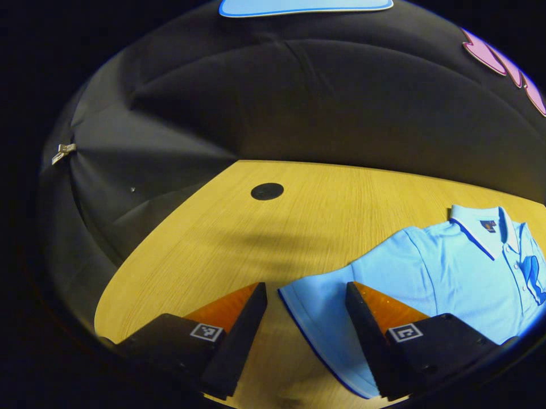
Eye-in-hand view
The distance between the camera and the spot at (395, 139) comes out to 23 cm.
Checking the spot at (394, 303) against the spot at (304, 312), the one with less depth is the spot at (394, 303).
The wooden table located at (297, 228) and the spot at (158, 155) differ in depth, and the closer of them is the wooden table located at (297, 228).
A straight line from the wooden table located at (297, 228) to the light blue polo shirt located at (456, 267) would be 20 cm long.
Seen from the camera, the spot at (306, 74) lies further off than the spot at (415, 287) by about 8 cm.
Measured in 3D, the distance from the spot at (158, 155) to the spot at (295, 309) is 41 cm.
